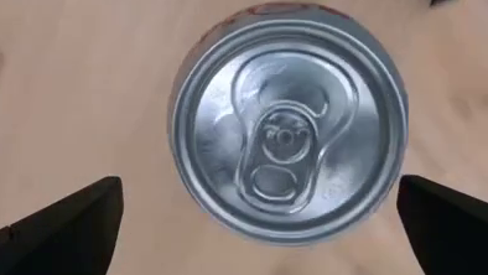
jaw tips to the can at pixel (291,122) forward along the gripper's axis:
1.4 cm
